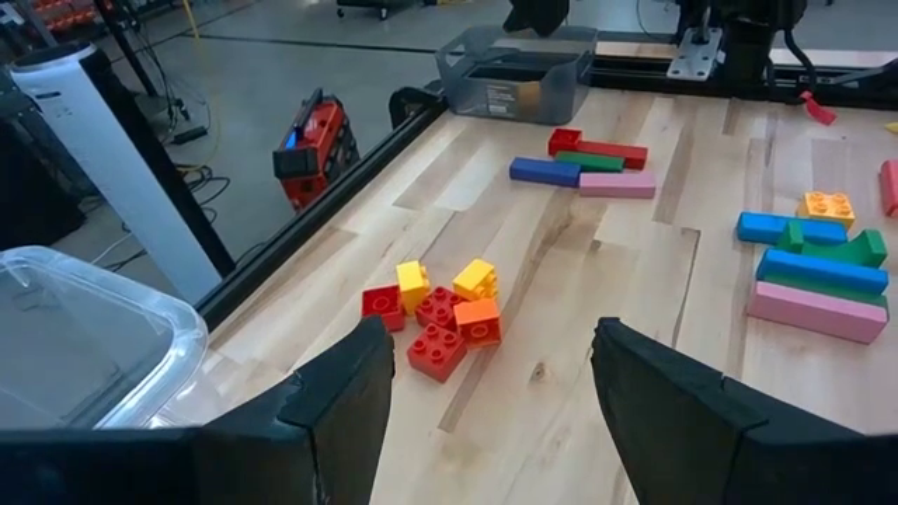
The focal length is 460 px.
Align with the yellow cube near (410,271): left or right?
Going by the photo, left.
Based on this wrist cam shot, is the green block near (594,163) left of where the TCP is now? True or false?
false
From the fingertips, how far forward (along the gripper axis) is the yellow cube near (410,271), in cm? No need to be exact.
26 centimeters more.
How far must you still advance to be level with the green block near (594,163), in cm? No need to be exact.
Around 40 centimeters to go.
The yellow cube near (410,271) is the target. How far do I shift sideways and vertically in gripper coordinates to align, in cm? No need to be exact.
Move 5 centimeters left and 9 centimeters down.
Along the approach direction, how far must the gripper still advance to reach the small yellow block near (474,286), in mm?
Something like 232 millimeters.
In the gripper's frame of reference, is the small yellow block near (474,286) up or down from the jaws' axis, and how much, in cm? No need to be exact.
Shift 9 centimeters down.
